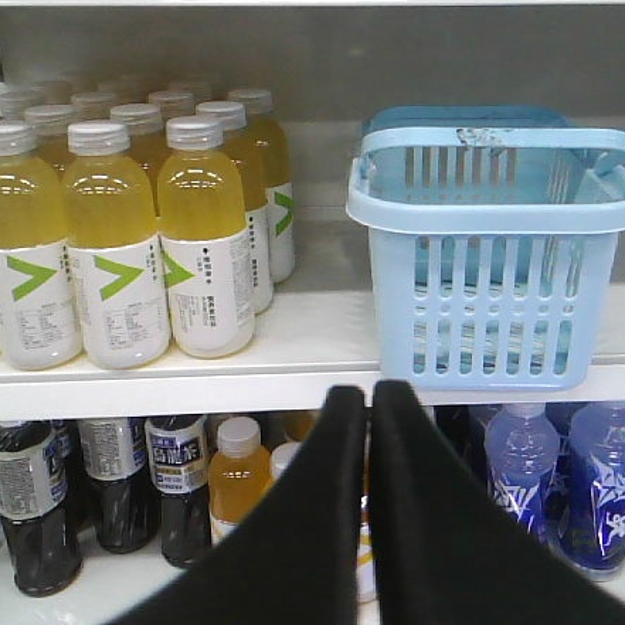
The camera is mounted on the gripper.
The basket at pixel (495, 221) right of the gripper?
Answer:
yes
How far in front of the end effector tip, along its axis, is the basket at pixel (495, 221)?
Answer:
30.6 cm forward.
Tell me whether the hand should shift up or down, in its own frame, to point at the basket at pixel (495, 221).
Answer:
Down.
